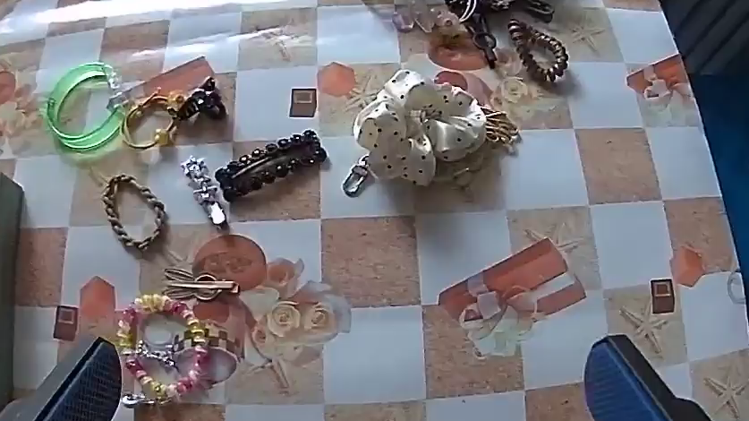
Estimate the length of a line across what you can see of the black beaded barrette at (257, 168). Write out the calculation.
Real size: about 7.9 cm
Edge pixels: (220, 184), (320, 142)
Apparent size = sqrt((320 - 220)^2 + (184 - 142)^2) = 108 px
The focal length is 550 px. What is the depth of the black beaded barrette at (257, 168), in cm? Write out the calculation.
Depth = focal length * real size / apparent size = 550 * 7.9 / 108 = 40.2 cm
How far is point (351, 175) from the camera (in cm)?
39.7
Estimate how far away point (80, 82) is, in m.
0.44
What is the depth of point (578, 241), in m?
0.37
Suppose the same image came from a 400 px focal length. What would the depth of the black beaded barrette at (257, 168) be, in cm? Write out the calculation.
Depth = focal length * real size / apparent size = 400 * 7.9 / 108 = 29.3 cm
